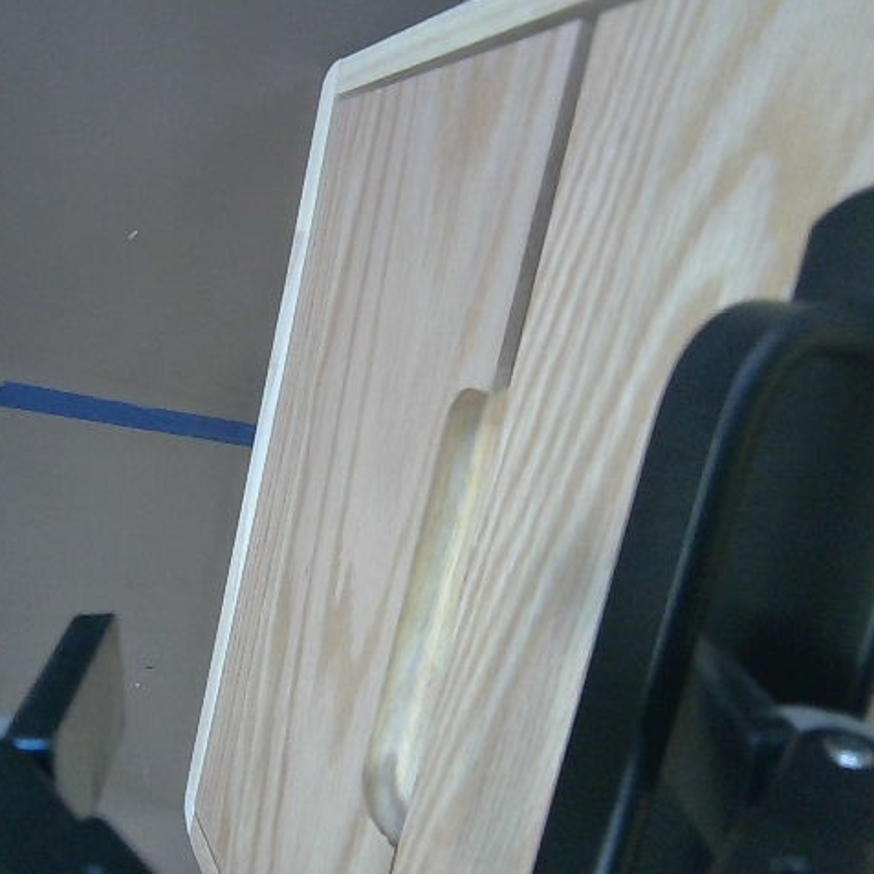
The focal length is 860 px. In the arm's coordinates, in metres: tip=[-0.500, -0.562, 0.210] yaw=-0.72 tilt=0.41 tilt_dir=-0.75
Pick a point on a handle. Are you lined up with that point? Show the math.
Handle: at (427, 627)
Spot straight below the gripper: (148, 428)
Error right in the image ≈ 0.043 m
Error up in the image ≈ -0.029 m
Image right, in the arm's axes = (cos(yaw), sin(yaw)) = (cos(-0.72), sin(-0.72)) = (0.752, -0.659)
Image up, in the arm's axes = (-sin(yaw), cos(yaw)) = (0.659, 0.752)
Move = error right × image right + error up × image up = 0.043 × (0.752, -0.659) + (-0.029) × (0.659, 0.752) = (0.013, -0.050) m
Target = tip + move = (-0.500, -0.562) + (0.013, -0.050) = (-0.487, -0.612) m
Distance to move = √(0.013² + (-0.050)²) = 0.052 m
Lined up (within 0.02 m)? 0.052 ≥ 0.02, so no
